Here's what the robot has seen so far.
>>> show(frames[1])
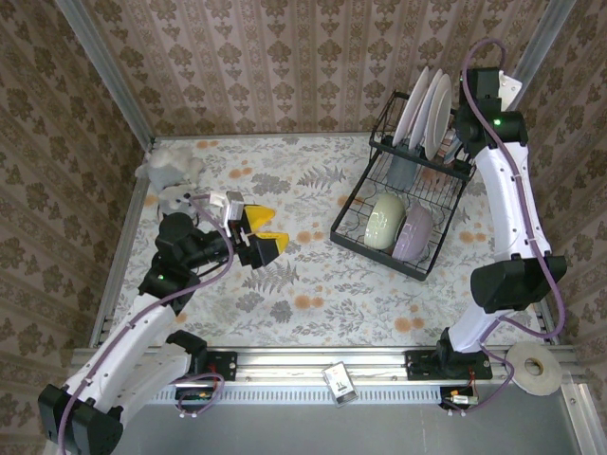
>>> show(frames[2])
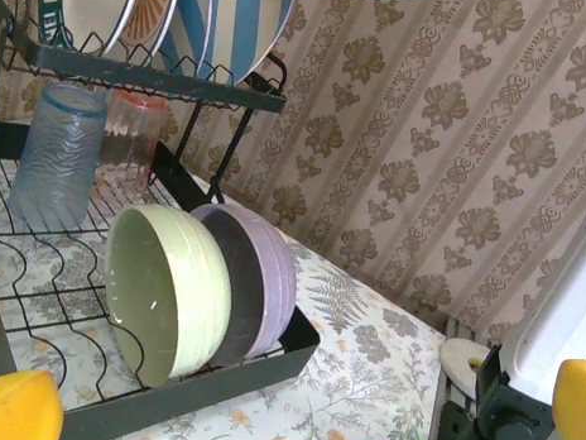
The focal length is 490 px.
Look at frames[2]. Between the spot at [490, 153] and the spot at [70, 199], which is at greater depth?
the spot at [490, 153]

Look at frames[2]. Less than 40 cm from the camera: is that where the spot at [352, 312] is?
no

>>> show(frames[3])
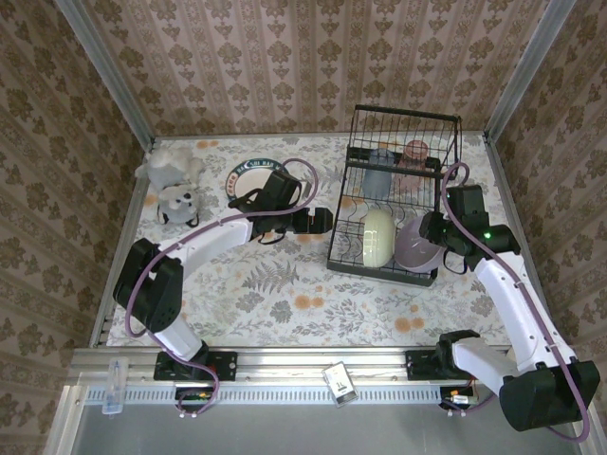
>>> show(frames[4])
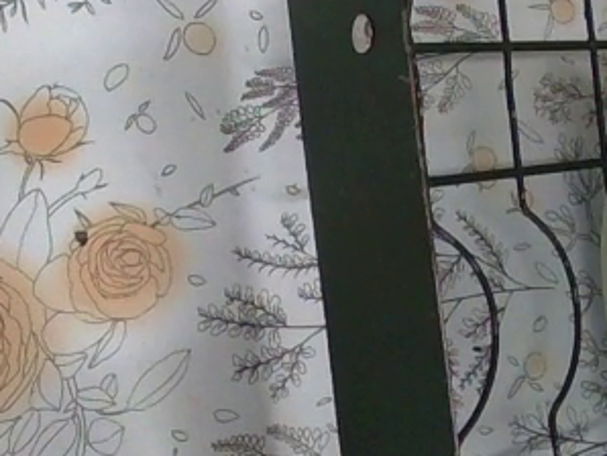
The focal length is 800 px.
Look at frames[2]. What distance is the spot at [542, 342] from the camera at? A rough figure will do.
approx. 43 cm

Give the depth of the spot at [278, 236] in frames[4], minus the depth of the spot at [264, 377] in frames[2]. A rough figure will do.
-25 cm

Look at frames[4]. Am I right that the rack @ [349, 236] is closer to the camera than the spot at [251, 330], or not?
yes

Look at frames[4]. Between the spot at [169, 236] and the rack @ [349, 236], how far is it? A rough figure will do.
approx. 5 cm

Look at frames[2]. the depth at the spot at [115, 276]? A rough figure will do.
approx. 47 cm

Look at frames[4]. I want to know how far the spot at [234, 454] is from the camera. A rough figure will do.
approx. 21 cm

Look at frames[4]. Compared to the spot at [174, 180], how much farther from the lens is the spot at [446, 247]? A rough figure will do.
approx. 4 cm

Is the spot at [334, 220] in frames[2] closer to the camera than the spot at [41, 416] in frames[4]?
no

